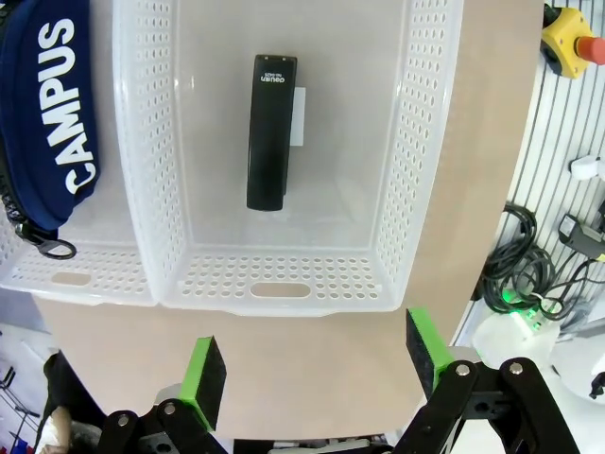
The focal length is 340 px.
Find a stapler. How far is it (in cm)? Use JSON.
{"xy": [271, 131], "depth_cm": 23.5}
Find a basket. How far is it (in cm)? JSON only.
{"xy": [421, 150], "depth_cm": 23.7}
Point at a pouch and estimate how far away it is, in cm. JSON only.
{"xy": [46, 114], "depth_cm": 20.2}
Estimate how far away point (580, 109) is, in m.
0.387
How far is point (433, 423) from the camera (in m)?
0.074
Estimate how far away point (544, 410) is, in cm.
6.7
